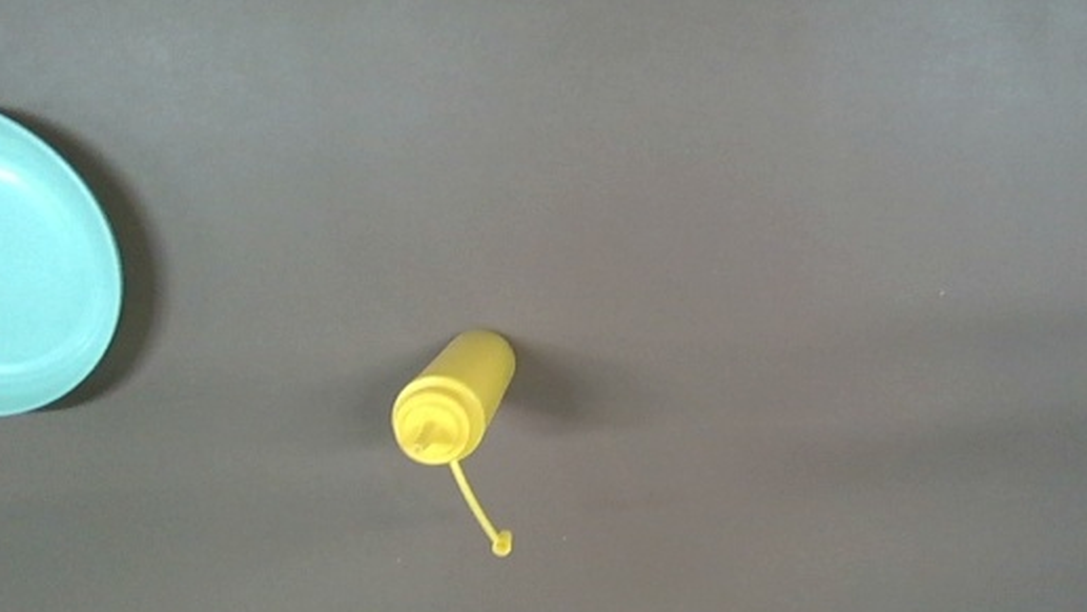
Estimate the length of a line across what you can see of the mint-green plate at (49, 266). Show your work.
Actual size ≈ 16.2 cm
Opposite edges: (49, 148), (49, 402)
Size in pixels = 402 − 148 = 254 px
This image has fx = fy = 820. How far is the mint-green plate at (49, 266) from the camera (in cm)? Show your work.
Depth = focal length × actual size / size in pixels = 820 × 16.2 / 254 = 52.3 cm
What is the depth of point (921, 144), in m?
0.529
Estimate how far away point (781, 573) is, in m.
0.602
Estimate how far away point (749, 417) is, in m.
0.570
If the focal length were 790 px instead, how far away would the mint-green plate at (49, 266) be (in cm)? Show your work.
Depth = focal length × actual size / size in pixels = 790 × 16.2 / 254 = 50.4 cm
